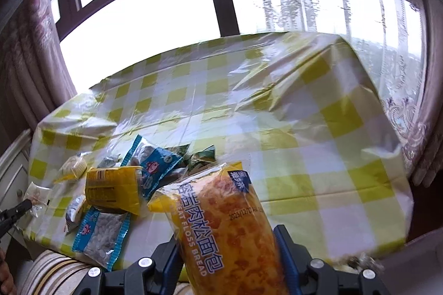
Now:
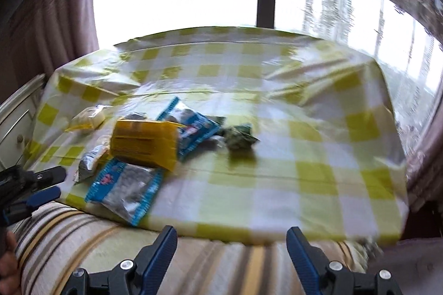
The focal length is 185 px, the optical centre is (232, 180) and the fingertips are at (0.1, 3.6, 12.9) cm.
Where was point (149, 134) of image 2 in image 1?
[111, 182]
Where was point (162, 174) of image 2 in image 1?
[129, 218]
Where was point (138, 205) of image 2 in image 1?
[112, 252]
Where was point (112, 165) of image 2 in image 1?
[90, 214]
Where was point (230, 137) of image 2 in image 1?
[190, 168]
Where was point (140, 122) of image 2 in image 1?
[103, 171]
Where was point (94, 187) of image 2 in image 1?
[77, 238]
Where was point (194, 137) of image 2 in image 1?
[157, 174]
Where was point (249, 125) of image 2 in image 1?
[213, 148]
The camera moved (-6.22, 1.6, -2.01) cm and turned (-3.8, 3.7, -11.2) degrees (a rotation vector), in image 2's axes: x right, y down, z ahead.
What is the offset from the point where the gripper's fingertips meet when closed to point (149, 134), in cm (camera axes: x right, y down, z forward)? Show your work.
Match in image 1: (111, 182)
Lens distortion: too large to triangulate
Estimated depth ≈ 21.2 cm
Right of the camera ≈ -10.5 cm
Down from the camera ≈ -5.9 cm
Offset = (right, down, depth) - fingertips = (-10.5, -5.9, 21.2) - (0.1, 3.6, 12.9) = (-10.6, -9.5, 8.3) cm
Between the fingers? no
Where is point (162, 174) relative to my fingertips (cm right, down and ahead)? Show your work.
Match in image 1: (129, 218)
Lens distortion: too large to triangulate
Estimated depth ≈ 22.0 cm
Right of the camera ≈ -8.8 cm
Down from the camera ≈ -0.8 cm
Offset = (right, down, depth) - fingertips = (-8.8, -0.8, 22.0) - (0.1, 3.6, 12.9) = (-8.9, -4.4, 9.1) cm
Between the fingers? no
